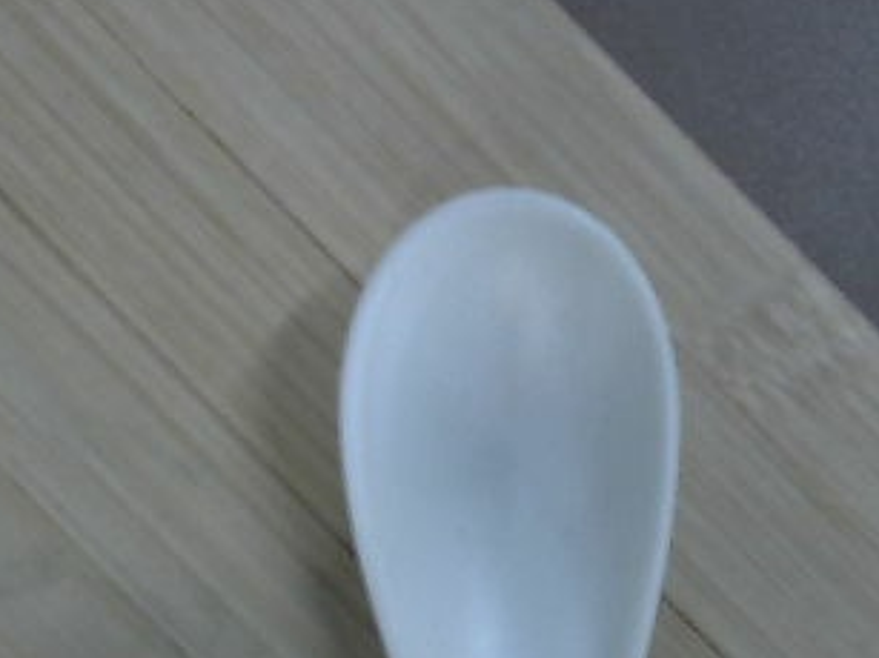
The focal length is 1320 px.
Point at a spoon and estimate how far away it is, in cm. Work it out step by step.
Position in the image: (505, 407)
Endpoints: (382, 635), (648, 635)
Span in the image = 648 − 382 = 266 px
True span ≈ 2.9 cm
Distance from the camera = focal length × true span / span in the image = 1320 × 2.9 / 266 = 14.4 cm
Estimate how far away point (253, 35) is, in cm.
15.7
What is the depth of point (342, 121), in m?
0.157
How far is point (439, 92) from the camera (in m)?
0.158
